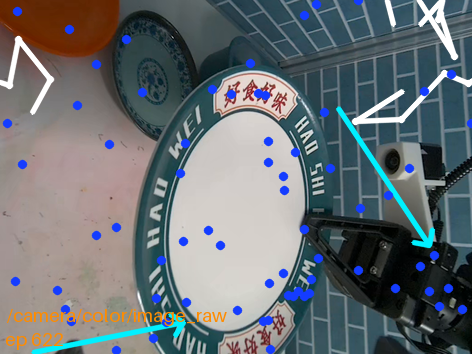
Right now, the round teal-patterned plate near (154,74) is 35.7cm from the gripper tips.
